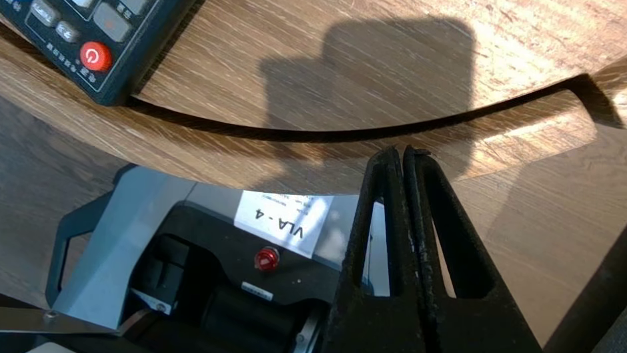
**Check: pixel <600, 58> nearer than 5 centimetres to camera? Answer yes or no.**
no

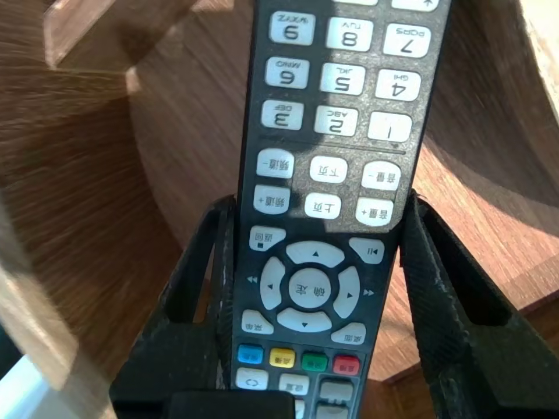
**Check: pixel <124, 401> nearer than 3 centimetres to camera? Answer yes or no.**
no

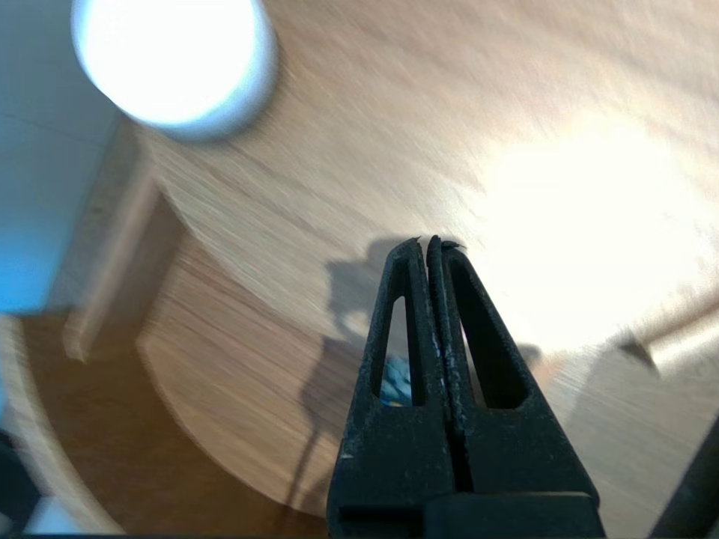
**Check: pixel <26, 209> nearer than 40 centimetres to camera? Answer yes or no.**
no

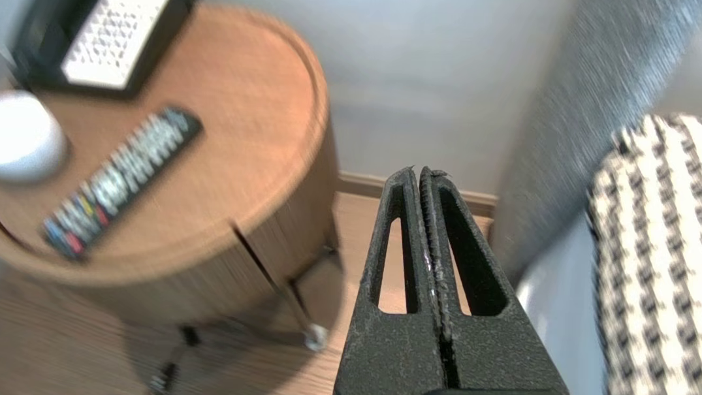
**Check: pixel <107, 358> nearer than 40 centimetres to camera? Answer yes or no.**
no

